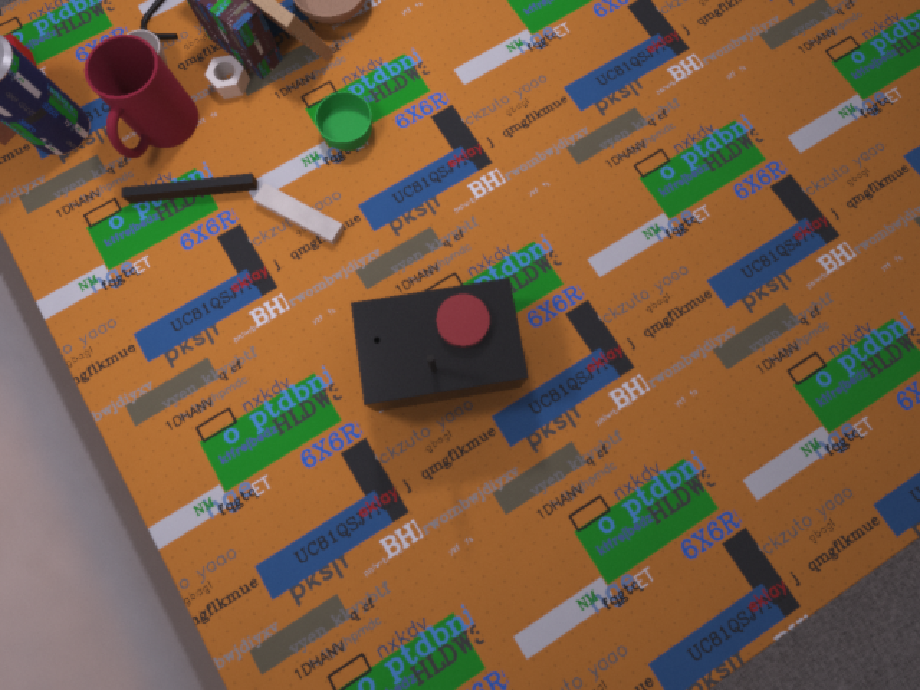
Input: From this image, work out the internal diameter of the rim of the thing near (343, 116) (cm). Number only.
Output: 6
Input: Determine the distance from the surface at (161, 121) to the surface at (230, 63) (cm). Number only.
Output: 11
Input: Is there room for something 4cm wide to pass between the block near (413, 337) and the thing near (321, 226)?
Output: yes
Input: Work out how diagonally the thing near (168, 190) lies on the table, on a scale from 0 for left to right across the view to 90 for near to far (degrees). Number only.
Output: 7
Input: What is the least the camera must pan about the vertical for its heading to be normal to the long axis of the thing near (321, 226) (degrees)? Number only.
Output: 29
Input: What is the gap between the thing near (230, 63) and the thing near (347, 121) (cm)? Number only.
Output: 10
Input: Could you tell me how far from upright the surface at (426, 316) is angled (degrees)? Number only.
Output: 90
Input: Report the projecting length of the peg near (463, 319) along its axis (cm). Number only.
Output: 1
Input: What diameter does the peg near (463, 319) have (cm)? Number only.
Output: 5
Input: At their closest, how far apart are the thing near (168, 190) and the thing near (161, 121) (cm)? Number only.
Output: 3
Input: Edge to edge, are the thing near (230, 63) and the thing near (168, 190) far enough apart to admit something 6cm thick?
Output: yes
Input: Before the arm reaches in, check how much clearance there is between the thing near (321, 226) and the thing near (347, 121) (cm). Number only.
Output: 7
